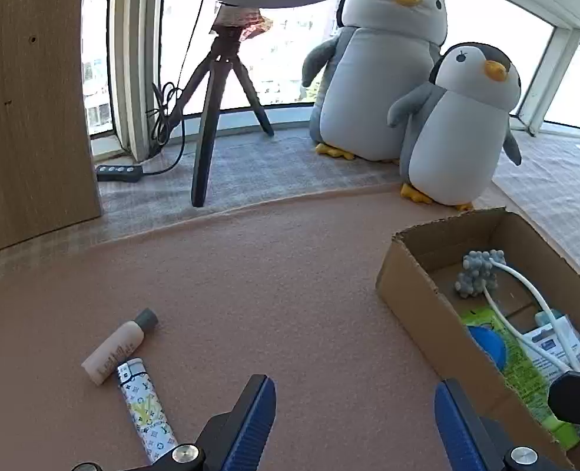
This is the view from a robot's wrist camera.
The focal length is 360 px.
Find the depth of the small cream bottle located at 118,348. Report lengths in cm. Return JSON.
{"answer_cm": 23.5}
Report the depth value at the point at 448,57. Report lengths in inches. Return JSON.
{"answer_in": 13.7}
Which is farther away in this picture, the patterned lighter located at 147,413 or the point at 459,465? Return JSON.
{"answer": "patterned lighter located at 147,413"}
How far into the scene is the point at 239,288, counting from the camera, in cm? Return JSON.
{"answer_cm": 30.8}
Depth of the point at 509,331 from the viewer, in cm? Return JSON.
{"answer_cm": 26.9}
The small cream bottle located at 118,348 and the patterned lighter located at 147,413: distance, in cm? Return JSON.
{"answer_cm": 5.4}
